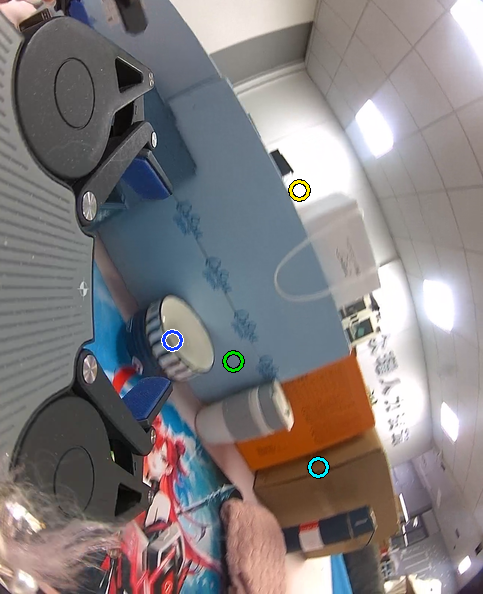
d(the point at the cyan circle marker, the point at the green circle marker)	12 inches
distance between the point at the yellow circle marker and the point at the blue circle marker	150 inches
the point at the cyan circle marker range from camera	18 inches
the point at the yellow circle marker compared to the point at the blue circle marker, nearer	the point at the blue circle marker
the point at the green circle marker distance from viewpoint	17 inches
